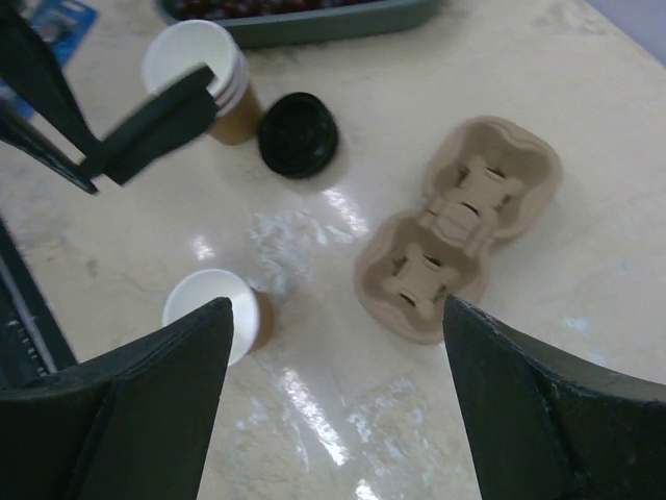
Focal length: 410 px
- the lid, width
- The width across the lid works out to 0.087 meters.
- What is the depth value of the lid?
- Along the camera's viewing axis, the lid is 0.439 meters out.
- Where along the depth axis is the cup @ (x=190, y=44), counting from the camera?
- Looking through the camera, the cup @ (x=190, y=44) is about 0.382 meters away.
